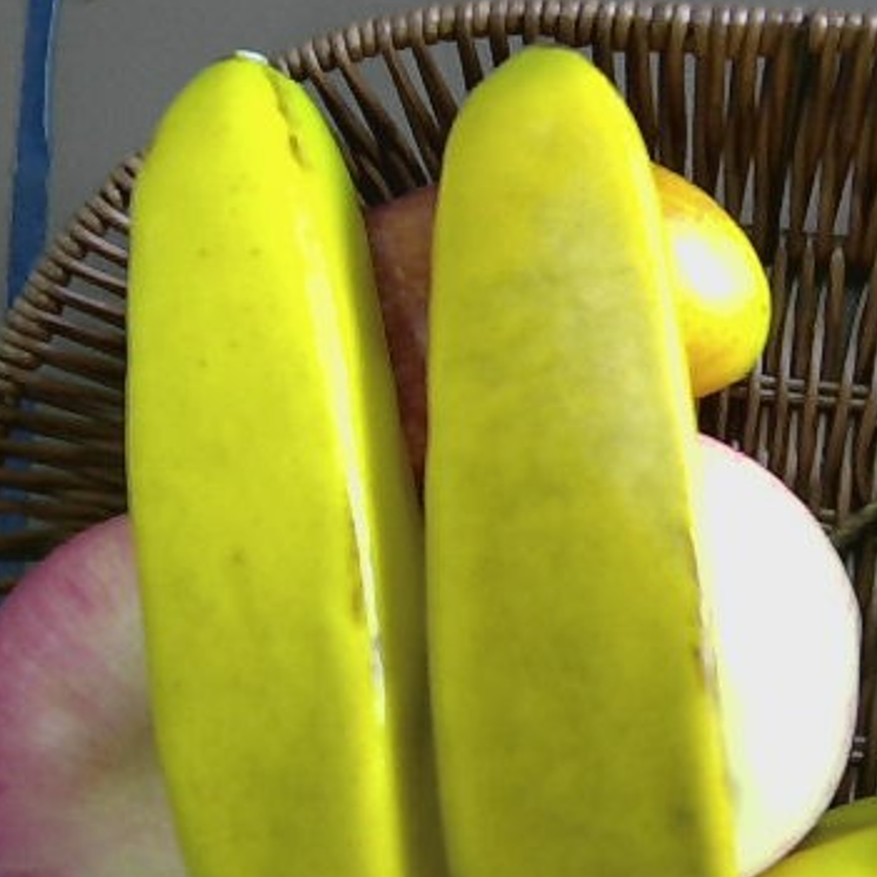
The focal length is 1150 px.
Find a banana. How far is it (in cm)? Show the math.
Pixel: (273, 510)
Edges: (136, 542), (417, 514)
Size in the image = sqrt((417 - 136)**2 + (542 - 514)**2) = 282 px
True size ~ 4.0 cm
Depth = focal length * true size / size in the image = 1150 * 4.0 / 282 = 16.3 cm
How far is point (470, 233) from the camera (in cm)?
16.5
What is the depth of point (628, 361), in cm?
15.3
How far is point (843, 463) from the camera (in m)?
0.239
